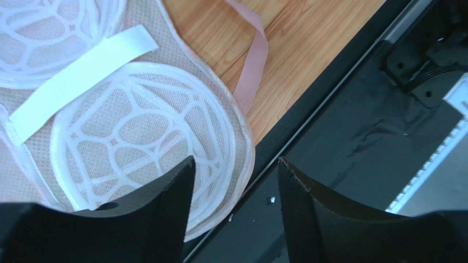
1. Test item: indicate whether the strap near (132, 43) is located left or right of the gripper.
left
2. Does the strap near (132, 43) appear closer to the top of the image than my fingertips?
yes
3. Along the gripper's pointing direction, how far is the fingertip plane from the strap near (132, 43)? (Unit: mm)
111 mm
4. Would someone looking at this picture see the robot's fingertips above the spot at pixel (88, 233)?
yes
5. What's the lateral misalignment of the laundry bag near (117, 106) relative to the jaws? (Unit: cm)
left 10 cm
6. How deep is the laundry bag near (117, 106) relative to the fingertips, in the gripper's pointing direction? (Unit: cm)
7 cm
